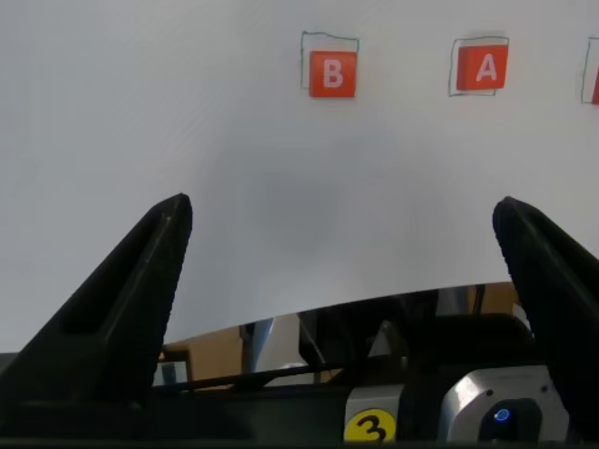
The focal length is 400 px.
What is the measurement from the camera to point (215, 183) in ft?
0.98

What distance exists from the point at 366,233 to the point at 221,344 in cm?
15.8

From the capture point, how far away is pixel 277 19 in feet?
0.87

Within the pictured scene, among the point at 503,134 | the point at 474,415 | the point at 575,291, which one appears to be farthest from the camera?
the point at 474,415

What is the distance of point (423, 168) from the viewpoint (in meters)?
0.31

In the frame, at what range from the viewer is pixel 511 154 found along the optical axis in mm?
318

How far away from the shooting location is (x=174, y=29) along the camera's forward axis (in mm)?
260

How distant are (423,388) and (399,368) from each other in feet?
0.10

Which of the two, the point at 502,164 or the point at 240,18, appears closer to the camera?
the point at 240,18

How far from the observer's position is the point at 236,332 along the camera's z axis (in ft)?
1.15

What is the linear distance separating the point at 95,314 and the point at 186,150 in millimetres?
221

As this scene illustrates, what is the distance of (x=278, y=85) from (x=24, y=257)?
228 millimetres

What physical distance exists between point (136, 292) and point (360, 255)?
262 mm

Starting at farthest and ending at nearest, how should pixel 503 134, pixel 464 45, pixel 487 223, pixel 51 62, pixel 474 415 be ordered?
1. pixel 474 415
2. pixel 487 223
3. pixel 503 134
4. pixel 464 45
5. pixel 51 62

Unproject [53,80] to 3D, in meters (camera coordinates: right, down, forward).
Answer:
(-0.160, -0.094, 0.263)

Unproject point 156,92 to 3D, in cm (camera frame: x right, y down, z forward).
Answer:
(-9.6, -8.9, 27.3)

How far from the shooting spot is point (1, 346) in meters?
0.33

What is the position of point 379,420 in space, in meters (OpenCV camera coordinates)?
(0.078, 0.189, 0.385)

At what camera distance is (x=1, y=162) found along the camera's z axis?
0.911 ft

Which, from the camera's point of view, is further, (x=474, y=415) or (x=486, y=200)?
(x=474, y=415)

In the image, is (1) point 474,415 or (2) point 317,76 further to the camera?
(1) point 474,415

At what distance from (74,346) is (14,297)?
0.30 m

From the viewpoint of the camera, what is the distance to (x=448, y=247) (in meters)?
0.34
